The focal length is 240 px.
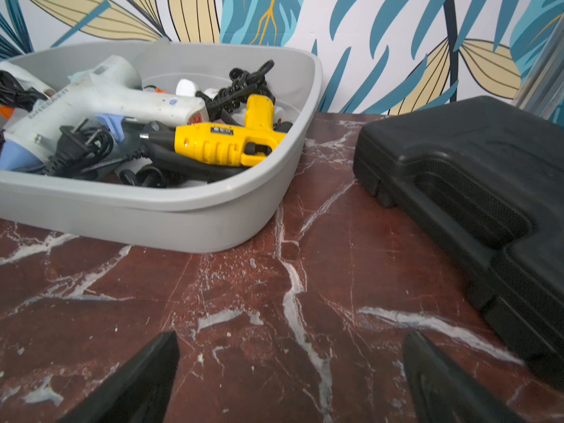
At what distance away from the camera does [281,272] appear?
0.208 metres

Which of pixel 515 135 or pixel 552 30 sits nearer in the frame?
pixel 515 135

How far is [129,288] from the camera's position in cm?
20.5

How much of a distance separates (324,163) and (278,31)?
0.227 m

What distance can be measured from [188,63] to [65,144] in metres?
0.262

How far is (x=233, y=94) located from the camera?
27.0cm

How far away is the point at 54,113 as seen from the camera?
0.778ft

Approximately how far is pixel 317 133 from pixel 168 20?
0.988ft

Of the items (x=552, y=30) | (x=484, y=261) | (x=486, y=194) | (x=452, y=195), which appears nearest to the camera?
(x=484, y=261)

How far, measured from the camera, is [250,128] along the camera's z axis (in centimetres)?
23.4

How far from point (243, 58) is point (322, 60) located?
0.130 meters

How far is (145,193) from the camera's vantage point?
14.0cm

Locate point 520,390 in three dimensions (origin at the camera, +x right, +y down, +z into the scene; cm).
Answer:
(14.9, 10.4, 14.5)

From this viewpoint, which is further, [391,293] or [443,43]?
[443,43]

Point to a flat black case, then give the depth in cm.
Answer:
(505,204), 17.0 cm

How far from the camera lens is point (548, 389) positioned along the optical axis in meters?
0.144

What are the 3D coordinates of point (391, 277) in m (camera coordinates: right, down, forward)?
(0.093, 0.052, 0.200)

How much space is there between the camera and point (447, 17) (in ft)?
1.083
